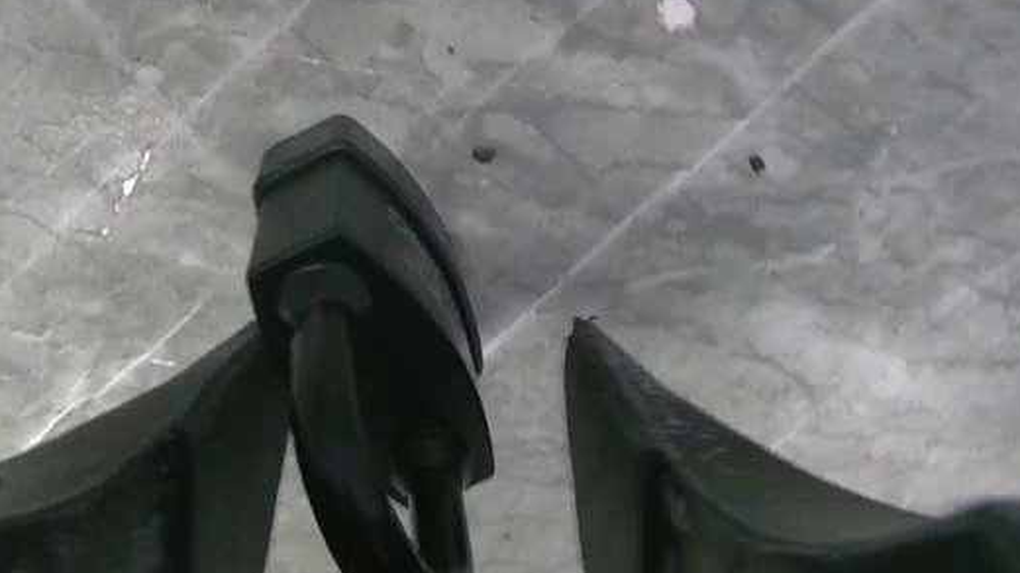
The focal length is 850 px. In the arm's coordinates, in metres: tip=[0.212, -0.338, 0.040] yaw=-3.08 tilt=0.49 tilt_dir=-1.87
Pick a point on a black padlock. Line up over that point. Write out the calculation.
Black padlock: pixel (354, 267)
Spot straight below the gripper: (430, 332)
Gap right in the picture: about -0.014 m
Gap up in the picture: about 0.023 m
Picture right, in the arm's axes = (cos(yaw), sin(yaw)) = (cos(-3.08), sin(-3.08)) = (-0.998, -0.062)
Picture up, in the arm's axes = (-sin(yaw), cos(yaw)) = (0.062, -0.998)
Move = gap right * picture right + gap up * picture up = -0.014 * (-0.998, -0.062) + 0.023 * (0.062, -0.998) = (0.015, -0.022) m
Goal = tip + move = (0.212, -0.338) + (0.015, -0.022) = (0.227, -0.360) m
Distance to move = sqrt(0.015^2 + (-0.022)^2) = 0.027 m
Lined up already (within 0.02 m)? 0.027 >= 0.02, so no
